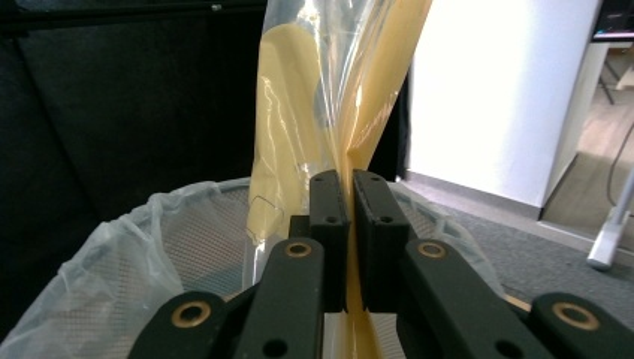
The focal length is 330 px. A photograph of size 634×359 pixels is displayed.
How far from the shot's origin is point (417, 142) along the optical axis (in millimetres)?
1911

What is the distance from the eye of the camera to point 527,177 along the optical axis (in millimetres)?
1585

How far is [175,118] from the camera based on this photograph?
1151 mm

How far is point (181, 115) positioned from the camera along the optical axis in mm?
1165

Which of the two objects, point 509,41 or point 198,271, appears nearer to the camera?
point 198,271

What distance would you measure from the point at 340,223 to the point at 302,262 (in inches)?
0.56

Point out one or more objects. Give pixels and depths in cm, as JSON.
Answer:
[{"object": "yellow bag", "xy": [352, 112], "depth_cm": 11.1}]

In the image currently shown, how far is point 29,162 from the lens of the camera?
0.896 meters

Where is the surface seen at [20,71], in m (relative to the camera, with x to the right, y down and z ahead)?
(-0.754, -0.275, 0.823)

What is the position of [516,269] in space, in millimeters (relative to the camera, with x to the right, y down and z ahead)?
(837, 380, 1349)

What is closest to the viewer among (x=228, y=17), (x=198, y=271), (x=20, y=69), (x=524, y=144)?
(x=198, y=271)

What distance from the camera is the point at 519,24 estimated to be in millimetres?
1355

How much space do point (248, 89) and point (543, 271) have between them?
1421 mm

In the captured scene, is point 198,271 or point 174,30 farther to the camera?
point 174,30

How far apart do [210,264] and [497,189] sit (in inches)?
69.82

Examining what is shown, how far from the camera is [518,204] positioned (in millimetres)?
1646

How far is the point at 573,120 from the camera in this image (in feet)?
5.091

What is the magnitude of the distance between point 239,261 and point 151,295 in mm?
80
